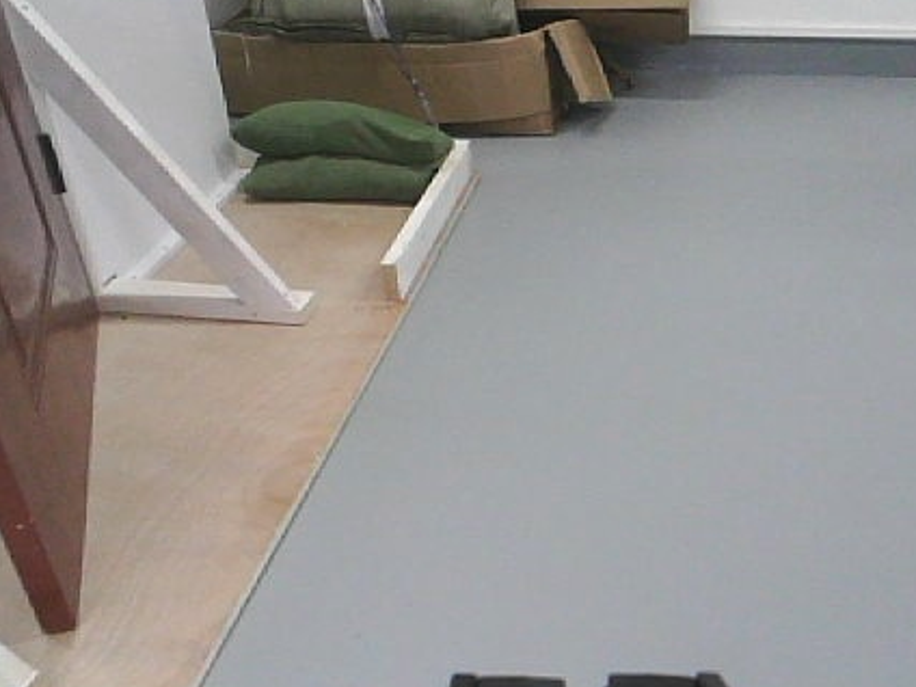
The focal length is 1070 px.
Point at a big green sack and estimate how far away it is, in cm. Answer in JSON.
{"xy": [299, 126], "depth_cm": 240.1}
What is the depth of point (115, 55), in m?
2.050
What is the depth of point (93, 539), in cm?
151.4
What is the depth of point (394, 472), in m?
1.656
